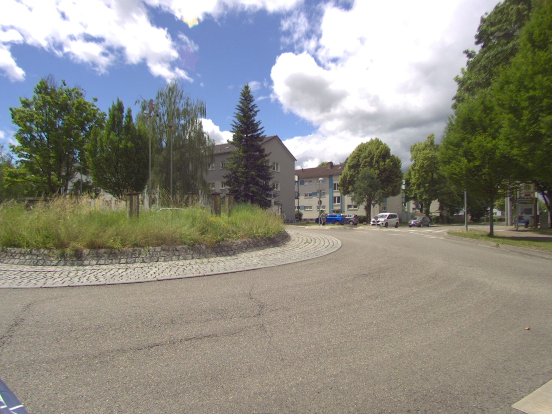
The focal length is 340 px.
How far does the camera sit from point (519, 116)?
11.1m

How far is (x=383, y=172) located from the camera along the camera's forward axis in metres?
55.0

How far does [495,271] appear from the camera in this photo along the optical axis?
28.5 ft

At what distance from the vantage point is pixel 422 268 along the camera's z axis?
8860 millimetres

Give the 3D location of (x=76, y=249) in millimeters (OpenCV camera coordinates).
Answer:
(-5320, 1104, 8948)

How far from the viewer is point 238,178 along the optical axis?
37.8m

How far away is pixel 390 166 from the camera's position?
54.7 m

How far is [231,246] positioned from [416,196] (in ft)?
242

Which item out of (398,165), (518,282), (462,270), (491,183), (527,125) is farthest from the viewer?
(398,165)

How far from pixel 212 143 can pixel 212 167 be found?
114 inches

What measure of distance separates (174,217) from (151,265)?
338 centimetres

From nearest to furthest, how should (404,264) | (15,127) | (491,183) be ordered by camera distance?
(404,264), (491,183), (15,127)

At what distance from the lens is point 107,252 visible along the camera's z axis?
8.97m

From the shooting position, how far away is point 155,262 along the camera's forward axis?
8.93 metres

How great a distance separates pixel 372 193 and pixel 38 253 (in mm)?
48830

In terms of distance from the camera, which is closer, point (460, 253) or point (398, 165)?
point (460, 253)

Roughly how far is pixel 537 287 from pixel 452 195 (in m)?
63.5

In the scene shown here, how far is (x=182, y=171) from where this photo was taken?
131ft

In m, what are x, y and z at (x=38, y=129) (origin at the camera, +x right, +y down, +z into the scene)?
(-25.27, -8.01, 35.57)

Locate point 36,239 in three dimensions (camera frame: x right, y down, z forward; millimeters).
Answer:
(-6696, 891, 9352)

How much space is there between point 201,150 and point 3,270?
3198 centimetres

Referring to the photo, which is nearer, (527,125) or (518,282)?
(518,282)

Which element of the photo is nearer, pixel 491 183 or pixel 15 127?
pixel 491 183
